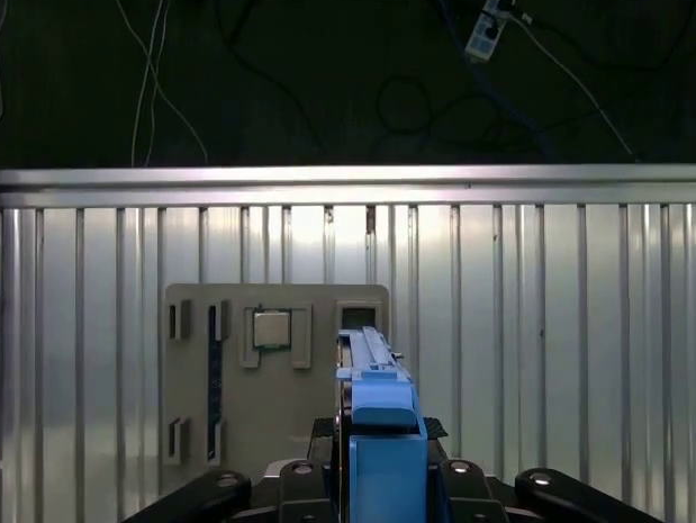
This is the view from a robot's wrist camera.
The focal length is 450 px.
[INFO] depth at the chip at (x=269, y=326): 40 centimetres
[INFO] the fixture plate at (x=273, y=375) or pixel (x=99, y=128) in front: the fixture plate at (x=273, y=375)
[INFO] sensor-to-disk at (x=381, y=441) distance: 12 centimetres
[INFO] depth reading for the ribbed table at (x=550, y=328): 42 centimetres
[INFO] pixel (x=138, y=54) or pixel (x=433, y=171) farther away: pixel (x=138, y=54)
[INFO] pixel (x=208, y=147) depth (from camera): 128 centimetres
